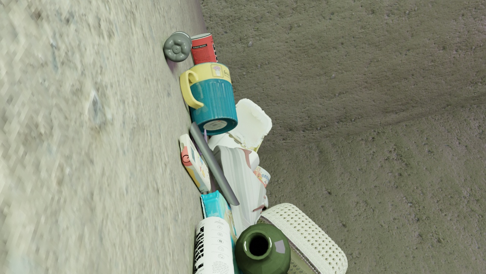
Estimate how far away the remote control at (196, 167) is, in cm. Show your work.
Edges: (179, 137), (210, 190)
Real size across the line of sight ≈ 8.4 cm
Size in the image = sqrt((210 - 179)^2 + (190 - 137)^2) = 61 px
Focal length ≈ 350 px
Depth = focal length * real size / size in the image = 350 * 8.4 / 61 = 48.2 cm
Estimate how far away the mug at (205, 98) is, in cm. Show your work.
Edges: (203, 62), (216, 134)
Real size across the line of sight ≈ 12.7 cm
Size in the image = sqrt((216 - 203)^2 + (134 - 62)^2) = 73 px
Depth = focal length * real size / size in the image = 350 * 12.7 / 73 = 60.9 cm
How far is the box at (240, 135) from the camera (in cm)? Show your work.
Edges: (250, 99), (211, 149)
Real size across the line of sight ≈ 13.0 cm
Size in the image = sqrt((250 - 211)^2 + (149 - 99)^2) = 63 px
Depth = focal length * real size / size in the image = 350 * 13.0 / 63 = 72.2 cm
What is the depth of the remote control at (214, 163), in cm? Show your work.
Edges: (191, 124), (235, 205)
Real size across the line of sight ≈ 14.5 cm
Size in the image = sqrt((235 - 191)^2 + (205 - 124)^2) = 92 px
Depth = focal length * real size / size in the image = 350 * 14.5 / 92 = 55.2 cm
